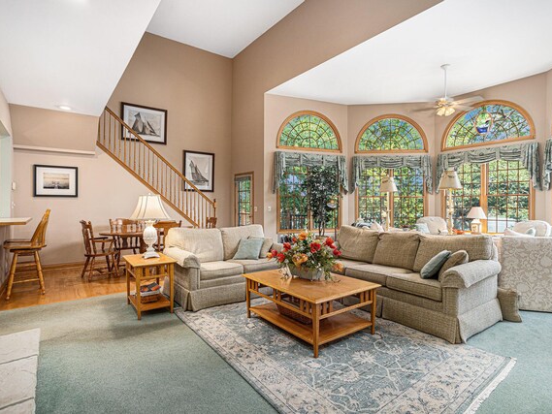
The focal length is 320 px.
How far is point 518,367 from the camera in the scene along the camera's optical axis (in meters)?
2.40

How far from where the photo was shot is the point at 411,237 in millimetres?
3912

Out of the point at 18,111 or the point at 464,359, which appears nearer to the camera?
the point at 464,359

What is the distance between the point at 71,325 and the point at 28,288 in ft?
6.68

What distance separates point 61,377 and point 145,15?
2857 mm

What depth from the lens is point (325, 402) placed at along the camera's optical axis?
6.46ft

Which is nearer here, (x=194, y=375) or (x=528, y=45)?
(x=194, y=375)

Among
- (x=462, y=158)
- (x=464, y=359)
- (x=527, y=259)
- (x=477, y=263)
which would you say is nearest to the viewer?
(x=464, y=359)

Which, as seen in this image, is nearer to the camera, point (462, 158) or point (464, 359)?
point (464, 359)

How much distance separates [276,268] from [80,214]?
4.21 m

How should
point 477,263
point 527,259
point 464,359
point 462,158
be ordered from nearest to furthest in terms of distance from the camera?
point 464,359 → point 477,263 → point 527,259 → point 462,158

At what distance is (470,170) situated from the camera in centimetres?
758

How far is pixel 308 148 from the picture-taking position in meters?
7.71

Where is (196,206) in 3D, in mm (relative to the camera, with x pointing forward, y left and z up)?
(7705, 1912, 24)

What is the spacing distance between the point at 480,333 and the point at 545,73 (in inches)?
239

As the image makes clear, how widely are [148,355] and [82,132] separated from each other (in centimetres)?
453

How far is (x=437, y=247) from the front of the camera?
3589 millimetres

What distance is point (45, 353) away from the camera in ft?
8.64

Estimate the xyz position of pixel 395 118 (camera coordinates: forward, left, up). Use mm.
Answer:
(8125, -3044, 2249)

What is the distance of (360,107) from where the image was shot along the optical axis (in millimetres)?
8161

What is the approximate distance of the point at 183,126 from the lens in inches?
317

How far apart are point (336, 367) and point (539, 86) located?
727cm

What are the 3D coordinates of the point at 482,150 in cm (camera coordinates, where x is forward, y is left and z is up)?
(718, -466, 127)
